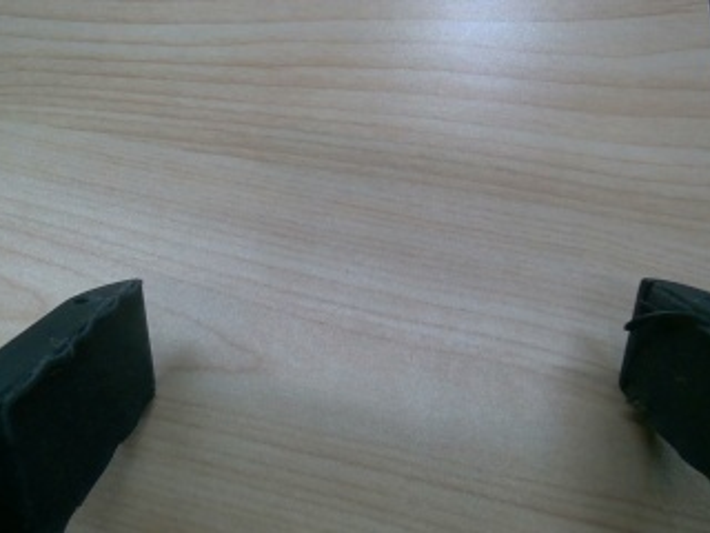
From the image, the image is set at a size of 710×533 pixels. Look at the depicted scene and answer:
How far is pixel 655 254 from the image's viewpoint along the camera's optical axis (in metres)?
0.111

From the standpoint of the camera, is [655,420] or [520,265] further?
[520,265]

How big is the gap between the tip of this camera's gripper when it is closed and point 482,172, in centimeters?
4.0

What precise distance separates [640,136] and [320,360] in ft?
0.332

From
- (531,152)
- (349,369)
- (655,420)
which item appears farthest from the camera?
(531,152)

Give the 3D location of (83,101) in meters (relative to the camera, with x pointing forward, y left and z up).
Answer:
(0.131, 0.075, 0.046)

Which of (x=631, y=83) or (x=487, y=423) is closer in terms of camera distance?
(x=487, y=423)

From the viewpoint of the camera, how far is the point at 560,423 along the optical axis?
0.308ft

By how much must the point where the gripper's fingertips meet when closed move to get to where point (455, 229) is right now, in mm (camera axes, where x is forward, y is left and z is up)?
(1, -17, 15)

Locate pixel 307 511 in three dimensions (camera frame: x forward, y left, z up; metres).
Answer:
(0.086, 0.009, -0.044)

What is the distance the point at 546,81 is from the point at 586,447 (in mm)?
97

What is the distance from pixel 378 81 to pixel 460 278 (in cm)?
6.3

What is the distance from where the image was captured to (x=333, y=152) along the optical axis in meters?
0.123

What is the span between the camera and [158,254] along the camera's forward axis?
4.31 inches

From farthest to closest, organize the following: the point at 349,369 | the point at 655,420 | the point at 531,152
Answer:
1. the point at 531,152
2. the point at 349,369
3. the point at 655,420

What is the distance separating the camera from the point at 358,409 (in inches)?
3.72

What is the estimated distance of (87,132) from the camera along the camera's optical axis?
4.95 inches

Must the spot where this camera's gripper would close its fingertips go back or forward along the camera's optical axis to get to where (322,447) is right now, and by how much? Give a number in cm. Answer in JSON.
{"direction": "back", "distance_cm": 2.1}

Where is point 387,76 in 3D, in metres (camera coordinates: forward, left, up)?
(0.136, -0.009, 0.053)

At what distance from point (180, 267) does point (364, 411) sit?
0.170ft

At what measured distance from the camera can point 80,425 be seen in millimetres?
65

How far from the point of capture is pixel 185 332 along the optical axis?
0.332 feet

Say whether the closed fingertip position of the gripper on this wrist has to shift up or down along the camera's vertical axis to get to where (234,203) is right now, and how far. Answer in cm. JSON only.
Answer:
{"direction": "up", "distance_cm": 2.2}

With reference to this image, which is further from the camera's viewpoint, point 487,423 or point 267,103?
point 267,103

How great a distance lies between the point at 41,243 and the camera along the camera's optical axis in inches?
4.36

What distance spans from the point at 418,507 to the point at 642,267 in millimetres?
72

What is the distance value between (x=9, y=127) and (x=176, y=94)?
1.76 inches
